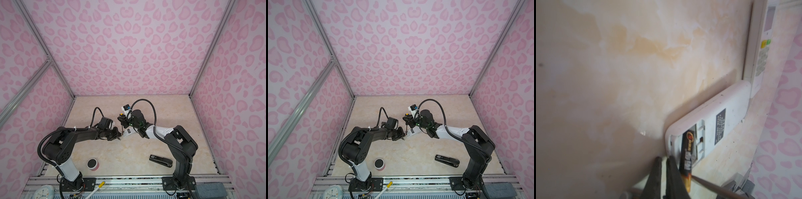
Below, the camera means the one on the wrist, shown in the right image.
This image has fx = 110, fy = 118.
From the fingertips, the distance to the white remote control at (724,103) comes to 3 inches.
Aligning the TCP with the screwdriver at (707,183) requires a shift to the right.
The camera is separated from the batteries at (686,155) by 3 inches.
